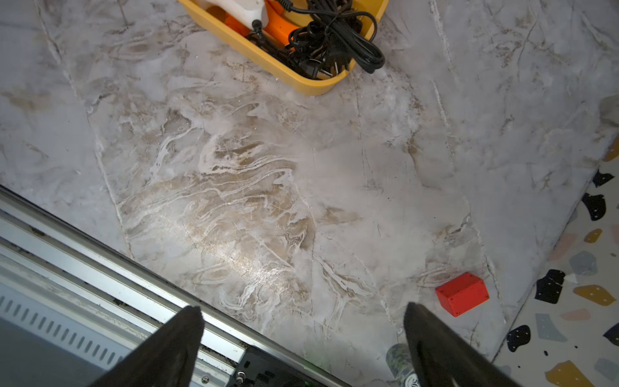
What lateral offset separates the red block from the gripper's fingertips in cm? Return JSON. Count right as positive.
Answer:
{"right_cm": 21.8}
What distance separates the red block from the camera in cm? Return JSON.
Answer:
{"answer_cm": 30.1}
